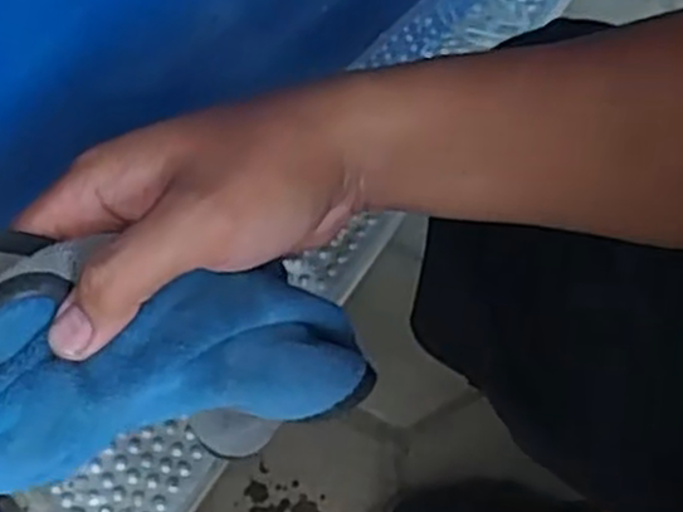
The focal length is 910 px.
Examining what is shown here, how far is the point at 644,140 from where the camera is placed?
0.377 metres

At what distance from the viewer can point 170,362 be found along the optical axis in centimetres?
32.3

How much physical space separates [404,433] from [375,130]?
0.649 metres

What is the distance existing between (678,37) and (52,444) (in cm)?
30.1

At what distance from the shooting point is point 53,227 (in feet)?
1.122

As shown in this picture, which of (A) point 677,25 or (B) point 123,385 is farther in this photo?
(A) point 677,25

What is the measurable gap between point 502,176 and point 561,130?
0.029 metres

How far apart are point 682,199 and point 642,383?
206 millimetres

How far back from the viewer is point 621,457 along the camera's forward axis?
22.73 inches

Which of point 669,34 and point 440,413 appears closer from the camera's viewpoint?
point 669,34

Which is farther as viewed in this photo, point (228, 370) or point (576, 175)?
point (576, 175)

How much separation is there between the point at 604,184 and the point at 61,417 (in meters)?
0.234

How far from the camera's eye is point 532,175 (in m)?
0.382

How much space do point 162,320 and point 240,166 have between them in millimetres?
63

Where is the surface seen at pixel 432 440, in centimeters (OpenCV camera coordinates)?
(9.1, 19.0, 95.6)

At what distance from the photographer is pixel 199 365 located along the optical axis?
0.327 m

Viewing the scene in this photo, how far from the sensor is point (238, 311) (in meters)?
0.339

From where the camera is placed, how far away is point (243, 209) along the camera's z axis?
31.9cm

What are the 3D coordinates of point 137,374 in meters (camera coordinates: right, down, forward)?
(-0.072, 0.042, 0.318)

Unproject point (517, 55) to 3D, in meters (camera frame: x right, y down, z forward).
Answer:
(0.071, -0.082, 0.386)

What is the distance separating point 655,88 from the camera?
377 millimetres

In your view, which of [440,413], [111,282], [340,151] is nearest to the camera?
[111,282]

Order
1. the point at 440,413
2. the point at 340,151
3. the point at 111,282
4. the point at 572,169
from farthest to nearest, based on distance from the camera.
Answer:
the point at 440,413 → the point at 572,169 → the point at 340,151 → the point at 111,282
